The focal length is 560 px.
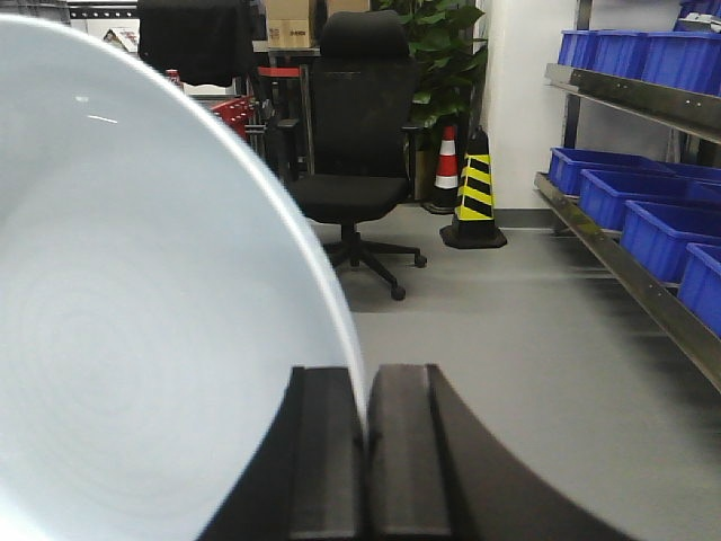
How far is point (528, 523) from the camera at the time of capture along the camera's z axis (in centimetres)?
6.7

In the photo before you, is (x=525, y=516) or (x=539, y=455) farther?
(x=539, y=455)

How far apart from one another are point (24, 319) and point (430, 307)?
219.3 centimetres

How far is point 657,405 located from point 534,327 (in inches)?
20.82

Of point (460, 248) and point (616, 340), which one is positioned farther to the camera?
point (460, 248)

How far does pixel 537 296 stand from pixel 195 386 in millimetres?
2386

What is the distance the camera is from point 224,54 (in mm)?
2512

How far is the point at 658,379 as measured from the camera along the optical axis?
1853 millimetres

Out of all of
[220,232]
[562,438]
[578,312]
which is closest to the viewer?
[220,232]

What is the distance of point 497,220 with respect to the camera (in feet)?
10.49

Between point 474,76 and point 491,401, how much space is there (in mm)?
2194

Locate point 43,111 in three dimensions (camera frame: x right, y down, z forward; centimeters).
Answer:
(-8.3, -3.7, 14.7)

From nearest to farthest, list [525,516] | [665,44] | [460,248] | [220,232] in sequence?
[525,516], [220,232], [665,44], [460,248]

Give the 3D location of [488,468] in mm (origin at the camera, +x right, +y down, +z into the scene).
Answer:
(18, 31, 80)

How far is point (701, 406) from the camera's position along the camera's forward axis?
1.72 meters

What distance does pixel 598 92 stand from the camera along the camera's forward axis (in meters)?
2.14

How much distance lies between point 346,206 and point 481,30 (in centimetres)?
171.5

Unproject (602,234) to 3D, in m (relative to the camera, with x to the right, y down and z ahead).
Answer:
(0.916, -0.060, 2.131)

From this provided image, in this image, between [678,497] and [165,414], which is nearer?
[165,414]

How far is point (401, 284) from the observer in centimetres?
251.9

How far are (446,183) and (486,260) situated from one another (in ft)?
2.72

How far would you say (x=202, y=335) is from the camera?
0.15m

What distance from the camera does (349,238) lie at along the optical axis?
2.51 m
